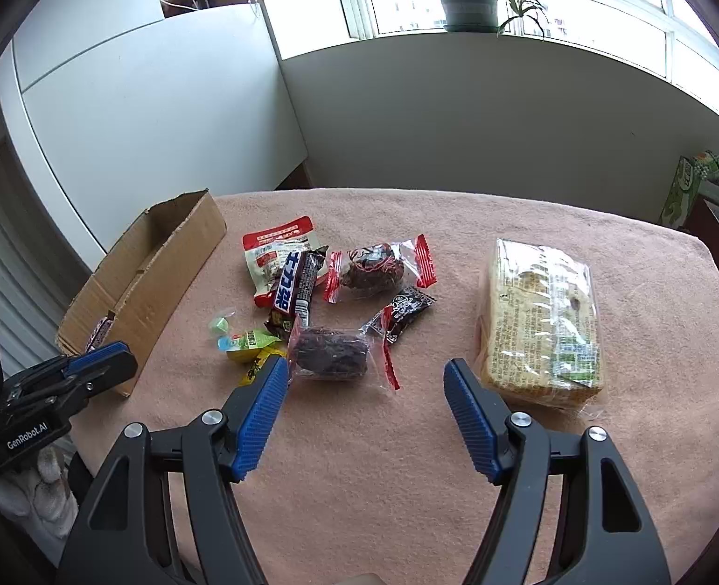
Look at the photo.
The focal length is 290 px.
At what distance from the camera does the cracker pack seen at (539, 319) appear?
about 0.140 m

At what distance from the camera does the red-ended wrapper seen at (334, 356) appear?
about 0.168 m

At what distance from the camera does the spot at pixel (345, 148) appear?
about 0.723 m

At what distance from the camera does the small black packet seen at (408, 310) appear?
about 0.199 m

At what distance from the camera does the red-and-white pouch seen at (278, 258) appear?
about 0.256 m

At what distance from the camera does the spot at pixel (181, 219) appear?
about 0.352 m

